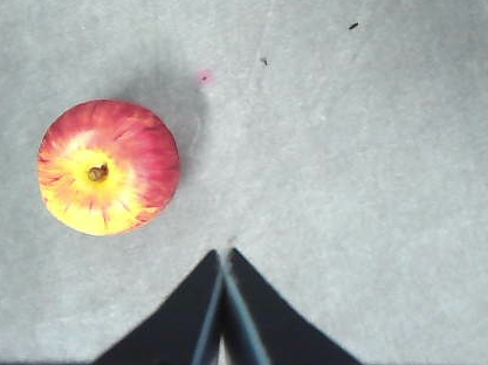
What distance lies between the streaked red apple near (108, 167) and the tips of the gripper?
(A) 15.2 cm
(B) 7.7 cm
A
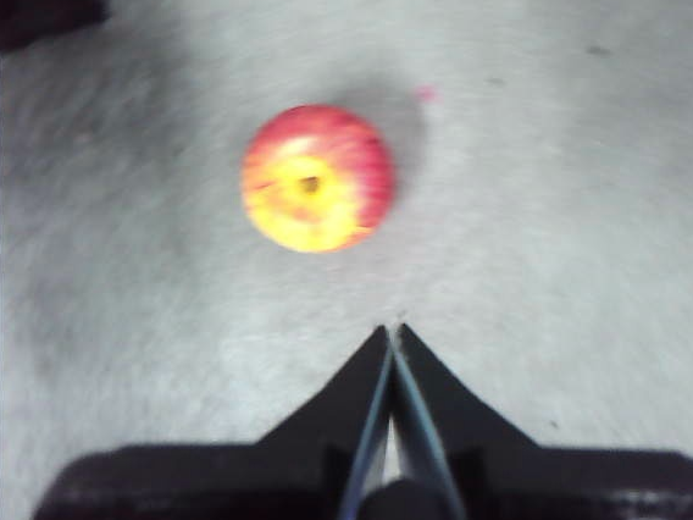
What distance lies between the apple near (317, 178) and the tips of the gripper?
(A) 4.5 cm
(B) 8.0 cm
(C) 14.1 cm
C
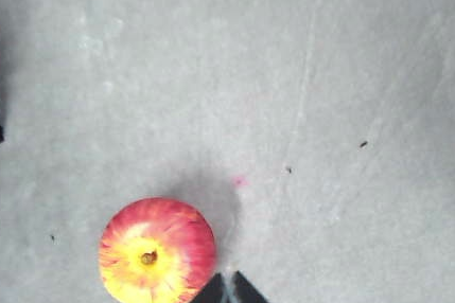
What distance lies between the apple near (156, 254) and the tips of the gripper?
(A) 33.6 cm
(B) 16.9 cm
B
